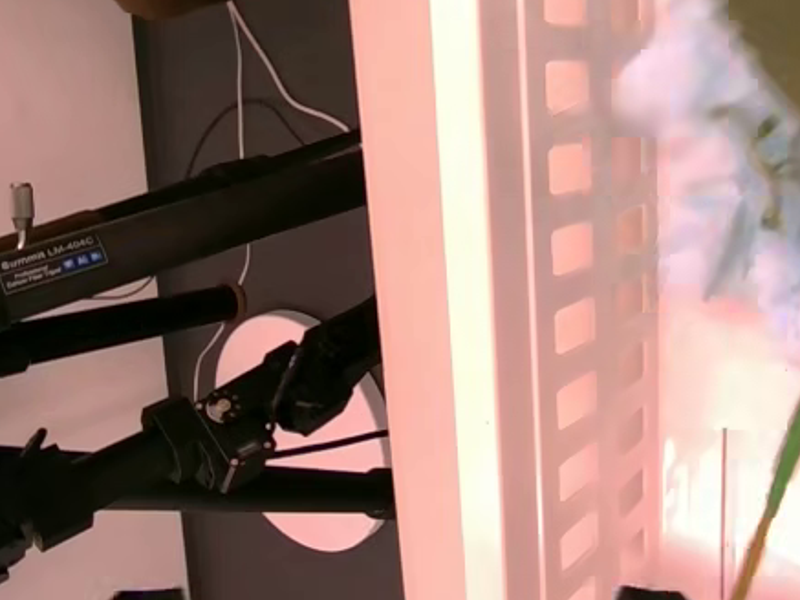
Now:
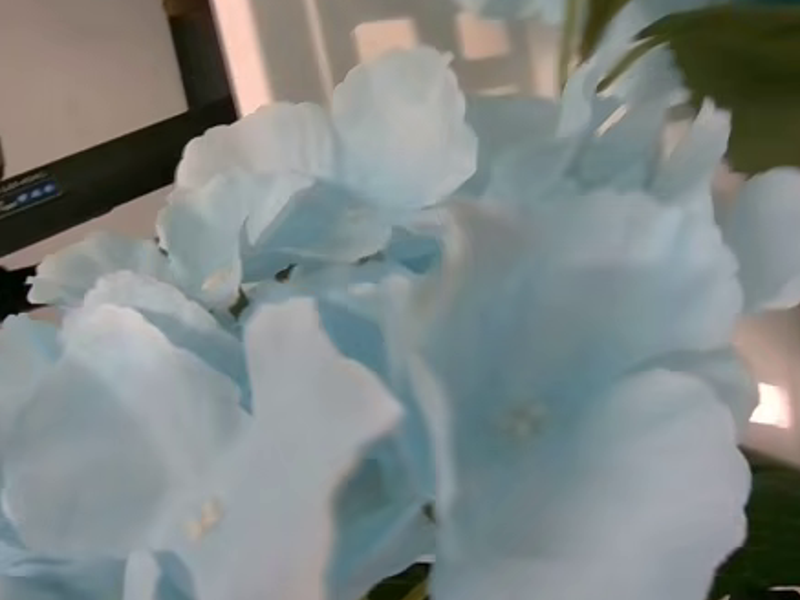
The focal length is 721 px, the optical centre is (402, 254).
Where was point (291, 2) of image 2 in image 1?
[514, 214]
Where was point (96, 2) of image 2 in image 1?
[60, 5]
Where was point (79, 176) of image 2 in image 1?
[125, 245]
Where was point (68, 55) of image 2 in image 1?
[24, 56]
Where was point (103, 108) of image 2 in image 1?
[53, 114]
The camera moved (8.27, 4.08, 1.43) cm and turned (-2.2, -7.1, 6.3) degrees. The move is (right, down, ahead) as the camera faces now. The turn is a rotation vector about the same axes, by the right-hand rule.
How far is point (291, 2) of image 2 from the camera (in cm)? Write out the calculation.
Same point in image 1: (514, 214)
Lens distortion: small
Without the rotation = (514, 214) rotated by (2.2, 7.1, -6.3) degrees = (601, 167)
Shift in x = 601 − 291 = 310 px
Pixels from centre = 601 − 402 = 199 px
Depth = (focal length × move right − pixels from centre × move ahead) ÷ shift = (721 × 8.27 − 199 × 1.43) ÷ 310 = (5962.67 − 284.57) ÷ 310 = 5678.1 ÷ 310 = 18.3 cm
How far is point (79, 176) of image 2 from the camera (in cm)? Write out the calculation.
Same point in image 1: (125, 245)
Lens distortion: small
Without the rotation = (125, 245) rotated by (2.2, 7.1, -6.3) degrees = (222, 243)
Shift in x = 222 − 79 = 143 px
Pixels from centre = 222 − 402 = -180 px
Depth = (focal length × move right − pixels from centre × move ahead) ÷ shift = (721 × 8.27 − (-180) × 1.43) ÷ 143 = (5962.67 − (-257.4)) ÷ 143 = 6220.07 ÷ 143 = 43.5 cm
